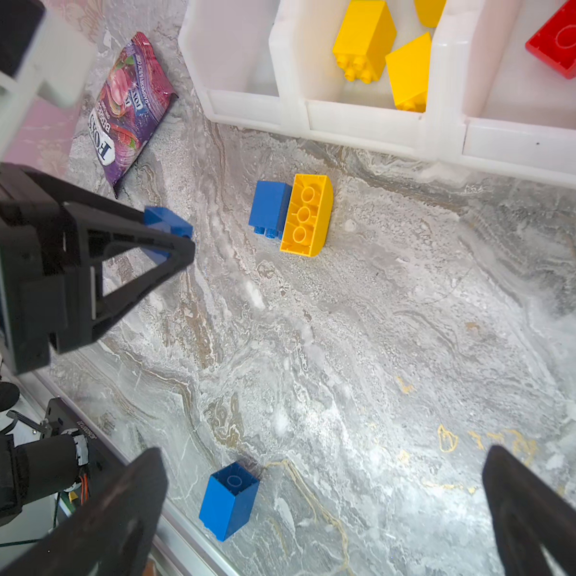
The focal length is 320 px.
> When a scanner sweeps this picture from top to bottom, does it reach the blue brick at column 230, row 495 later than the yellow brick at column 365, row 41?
Yes
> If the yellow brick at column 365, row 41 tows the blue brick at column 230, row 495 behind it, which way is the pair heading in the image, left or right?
Right
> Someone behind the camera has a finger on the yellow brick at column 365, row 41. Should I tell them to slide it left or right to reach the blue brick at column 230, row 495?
Left
